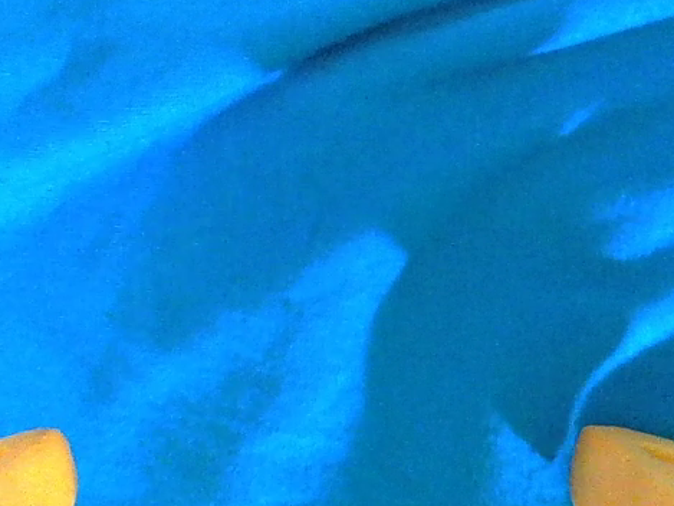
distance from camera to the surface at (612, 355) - 9.2 centimeters
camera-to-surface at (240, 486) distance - 11.3 centimeters
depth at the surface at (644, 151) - 8.8 centimeters
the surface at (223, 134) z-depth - 10.8 centimeters
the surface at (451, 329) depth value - 9.9 centimeters
